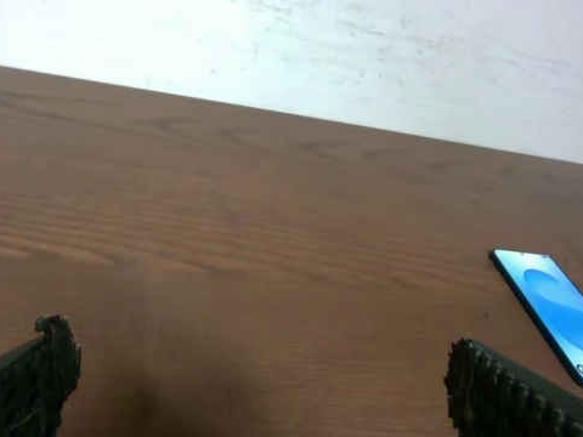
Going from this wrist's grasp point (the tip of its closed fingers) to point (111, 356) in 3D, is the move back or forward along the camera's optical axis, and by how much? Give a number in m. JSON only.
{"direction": "forward", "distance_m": 0.147}

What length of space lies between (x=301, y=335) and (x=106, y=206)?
20.8 cm

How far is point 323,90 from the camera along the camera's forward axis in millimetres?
602

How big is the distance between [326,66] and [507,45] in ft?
0.893

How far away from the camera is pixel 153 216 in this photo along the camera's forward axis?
0.353 m

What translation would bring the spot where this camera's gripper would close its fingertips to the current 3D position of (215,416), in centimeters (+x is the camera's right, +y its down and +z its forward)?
(-3.8, 8.5, 13.7)

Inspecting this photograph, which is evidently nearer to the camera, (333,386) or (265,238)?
(333,386)

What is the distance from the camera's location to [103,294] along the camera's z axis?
10.84 inches

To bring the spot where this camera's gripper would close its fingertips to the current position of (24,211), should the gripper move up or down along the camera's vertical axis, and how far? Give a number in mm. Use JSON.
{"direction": "up", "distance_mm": 39}

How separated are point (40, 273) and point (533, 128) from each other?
0.760 m

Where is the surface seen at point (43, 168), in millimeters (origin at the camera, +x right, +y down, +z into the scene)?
(-243, -49, 366)

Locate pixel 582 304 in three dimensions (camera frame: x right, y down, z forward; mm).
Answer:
(282, 84, 402)

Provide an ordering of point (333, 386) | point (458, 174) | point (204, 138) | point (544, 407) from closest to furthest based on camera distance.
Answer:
1. point (544, 407)
2. point (333, 386)
3. point (204, 138)
4. point (458, 174)

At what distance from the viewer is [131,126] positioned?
46.7 centimetres

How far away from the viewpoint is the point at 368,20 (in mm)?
550

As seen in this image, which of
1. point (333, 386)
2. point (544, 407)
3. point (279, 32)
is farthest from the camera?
point (279, 32)

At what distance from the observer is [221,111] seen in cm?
56.2

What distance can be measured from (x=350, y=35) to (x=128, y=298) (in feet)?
1.532

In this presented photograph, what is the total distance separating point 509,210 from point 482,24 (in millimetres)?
269

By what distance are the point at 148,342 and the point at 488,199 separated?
1.582ft

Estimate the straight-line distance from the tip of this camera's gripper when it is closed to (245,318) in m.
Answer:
0.205

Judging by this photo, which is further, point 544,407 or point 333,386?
point 333,386

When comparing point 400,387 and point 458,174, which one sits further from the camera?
point 458,174

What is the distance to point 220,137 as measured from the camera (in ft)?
1.642

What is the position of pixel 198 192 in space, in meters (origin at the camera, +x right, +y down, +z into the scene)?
(-0.096, -0.027, 0.399)

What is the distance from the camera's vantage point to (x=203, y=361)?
25.7 cm

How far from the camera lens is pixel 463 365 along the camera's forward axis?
3.68 inches
